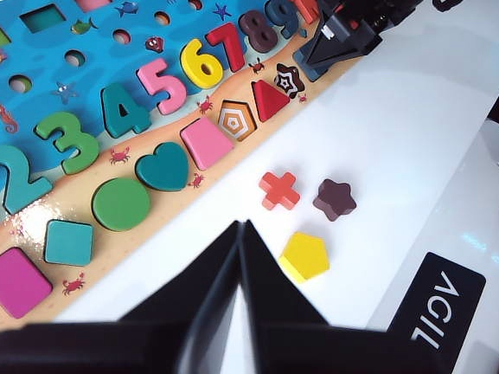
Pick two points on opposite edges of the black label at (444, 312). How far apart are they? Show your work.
True size: about 6.5 cm
Endpoints: (405, 295), (470, 324)
Size in pixels = sqrt((470 - 405)^2 + (324 - 295)^2) = 71 px
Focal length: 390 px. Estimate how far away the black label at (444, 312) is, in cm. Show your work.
Distance = focal length * true size / size in pixels = 390 * 6.5 / 71 = 35.7 cm
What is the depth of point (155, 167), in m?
0.30
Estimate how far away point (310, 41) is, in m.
0.39
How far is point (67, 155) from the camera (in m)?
0.28
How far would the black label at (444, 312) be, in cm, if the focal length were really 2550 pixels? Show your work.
Distance = focal length * true size / size in pixels = 2550 * 6.5 / 71 = 233.5 cm
